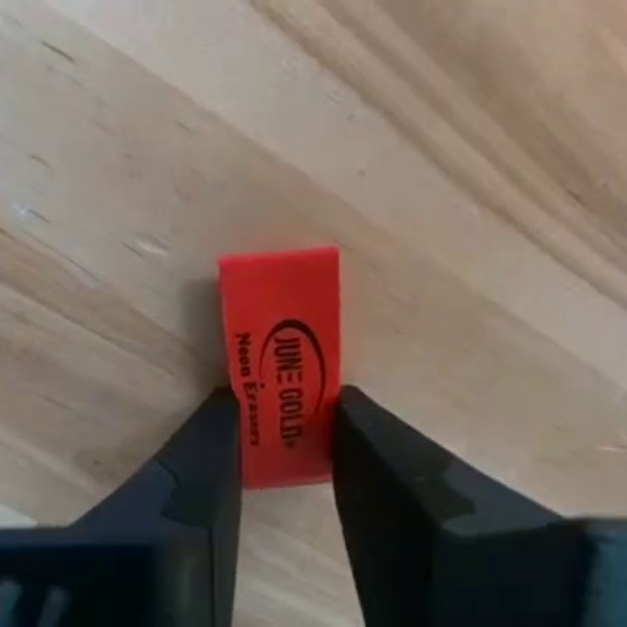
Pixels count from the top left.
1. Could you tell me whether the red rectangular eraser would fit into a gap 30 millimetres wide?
Yes.
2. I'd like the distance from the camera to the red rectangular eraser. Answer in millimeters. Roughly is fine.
~86 millimetres.
